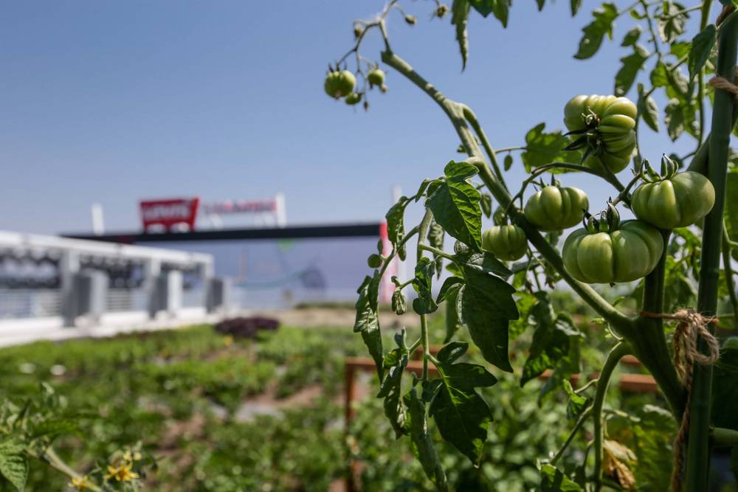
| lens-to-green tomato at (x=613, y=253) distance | 48.9 cm |
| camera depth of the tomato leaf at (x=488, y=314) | 52.7 cm |
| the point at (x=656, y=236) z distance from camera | 50.2 cm |
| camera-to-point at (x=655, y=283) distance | 53.2 cm |
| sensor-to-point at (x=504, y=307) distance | 52.2 cm |
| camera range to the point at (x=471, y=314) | 52.9 cm |
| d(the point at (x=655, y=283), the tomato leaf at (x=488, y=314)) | 13.3 cm |
